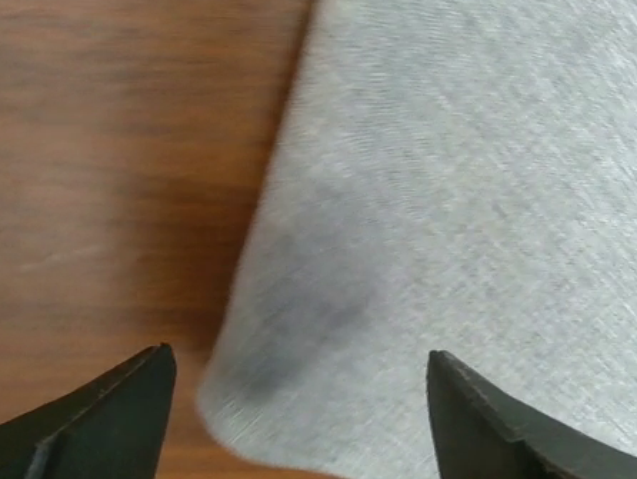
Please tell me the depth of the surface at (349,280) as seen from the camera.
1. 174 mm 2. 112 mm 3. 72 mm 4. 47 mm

1. 174 mm

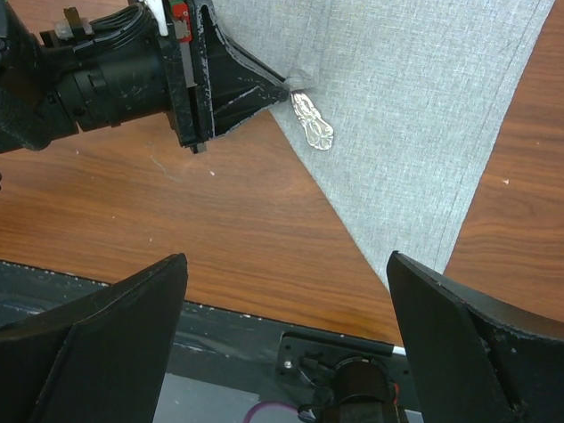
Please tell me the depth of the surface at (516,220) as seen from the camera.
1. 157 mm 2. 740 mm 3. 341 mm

3. 341 mm

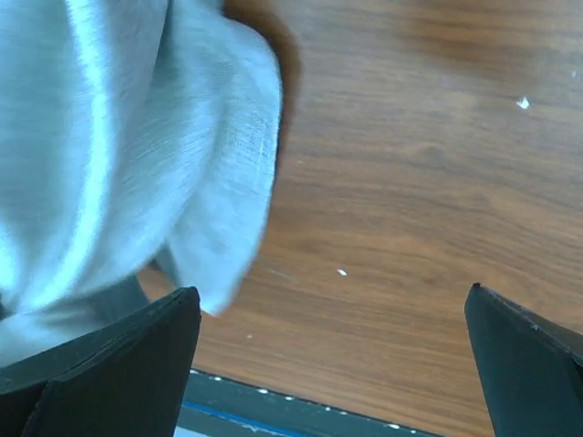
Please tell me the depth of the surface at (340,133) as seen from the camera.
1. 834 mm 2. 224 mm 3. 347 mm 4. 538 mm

2. 224 mm

